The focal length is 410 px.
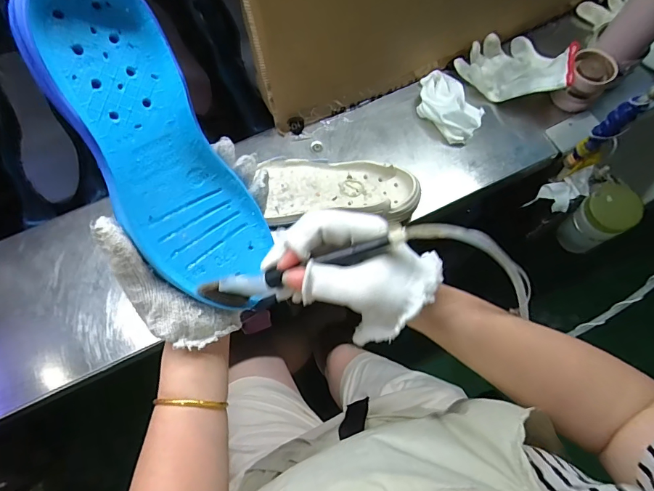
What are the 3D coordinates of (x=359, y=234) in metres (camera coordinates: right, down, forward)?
(0.023, -0.008, 0.293)

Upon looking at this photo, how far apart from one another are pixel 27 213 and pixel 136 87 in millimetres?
515

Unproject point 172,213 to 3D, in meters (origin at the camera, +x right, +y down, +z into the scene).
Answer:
(-0.119, -0.024, 0.313)

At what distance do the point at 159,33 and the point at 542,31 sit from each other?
0.722 m

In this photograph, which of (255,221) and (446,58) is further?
(446,58)

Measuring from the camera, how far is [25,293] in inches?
22.35

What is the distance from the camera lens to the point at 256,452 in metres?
0.576

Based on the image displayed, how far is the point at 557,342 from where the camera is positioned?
0.325 m

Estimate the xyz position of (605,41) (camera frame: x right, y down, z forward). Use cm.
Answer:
(43.0, -31.4, 63.0)

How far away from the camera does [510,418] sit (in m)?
0.279

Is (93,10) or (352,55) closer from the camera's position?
(93,10)

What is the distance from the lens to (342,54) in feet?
1.904

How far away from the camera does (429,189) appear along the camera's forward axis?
0.627 m

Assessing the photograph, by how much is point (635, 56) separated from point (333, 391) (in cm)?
76.1

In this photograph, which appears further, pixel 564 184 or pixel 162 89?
pixel 564 184

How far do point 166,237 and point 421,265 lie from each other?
0.636 ft

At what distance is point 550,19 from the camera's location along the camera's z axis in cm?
72.4

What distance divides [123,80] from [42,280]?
426 mm

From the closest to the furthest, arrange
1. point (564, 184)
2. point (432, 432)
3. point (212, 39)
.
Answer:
point (432, 432) < point (564, 184) < point (212, 39)

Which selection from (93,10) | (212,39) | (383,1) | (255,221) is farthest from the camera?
(212,39)

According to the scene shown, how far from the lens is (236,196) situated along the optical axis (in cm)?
33.7

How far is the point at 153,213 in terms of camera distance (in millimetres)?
304

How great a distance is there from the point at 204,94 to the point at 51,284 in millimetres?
387
